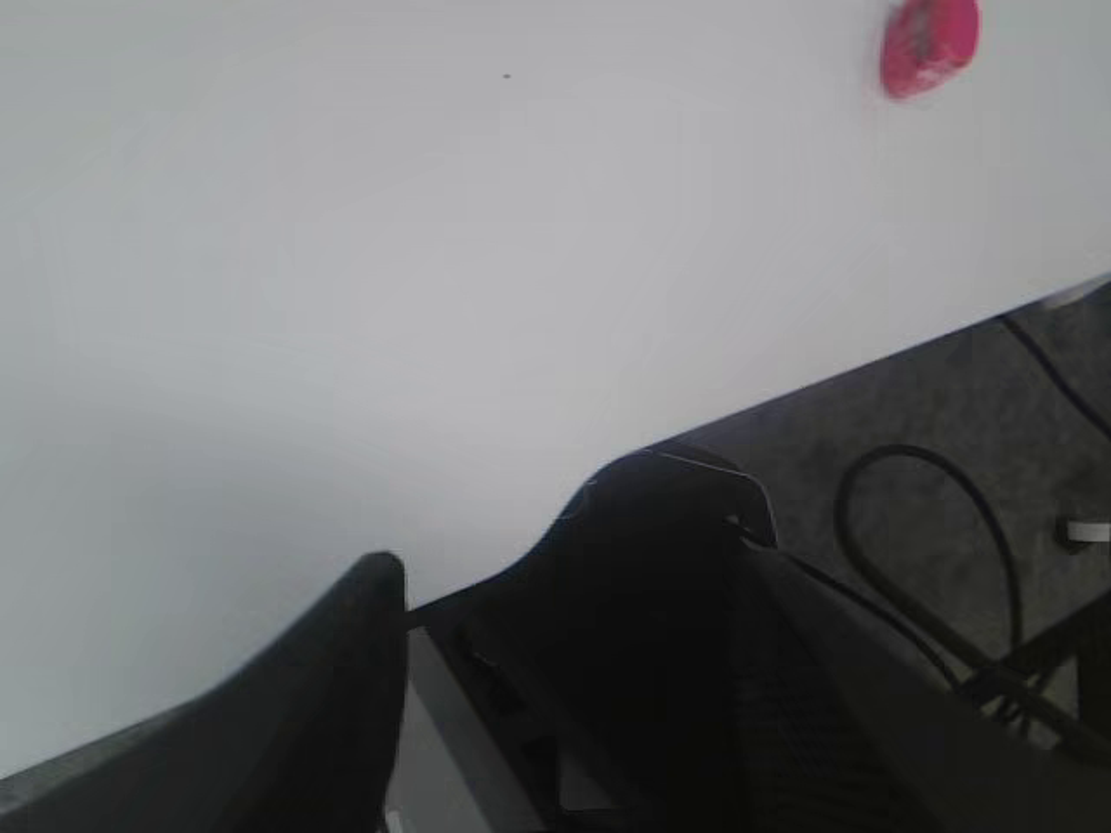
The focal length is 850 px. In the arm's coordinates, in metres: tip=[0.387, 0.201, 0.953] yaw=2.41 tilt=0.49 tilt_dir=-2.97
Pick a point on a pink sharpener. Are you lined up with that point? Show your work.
Pink sharpener: at (929, 42)
Where the gripper would land: (396, 479)
Gap right in the picture ≈ 0.197 m
Gap up in the picture ≈ 0.169 m
Picture right, in the arm's axes = (cos(yaw), sin(yaw)) = (cos(2.41), sin(2.41)) = (-0.744, 0.668)
Picture up, in the arm's axes = (-sin(yaw), cos(yaw)) = (-0.668, -0.744)
Move = gap right × picture right + gap up × picture up = 0.197 × (-0.744, 0.668) + 0.169 × (-0.668, -0.744) = (-0.259, 0.006) m
New position = tip + move = (0.387, 0.201) + (-0.259, 0.006) = (0.128, 0.207) m
Distance to move = √((-0.259)² + 0.006²) = 0.259 m
Lined up (within 0.02 m)? 0.259 ≥ 0.02, so no
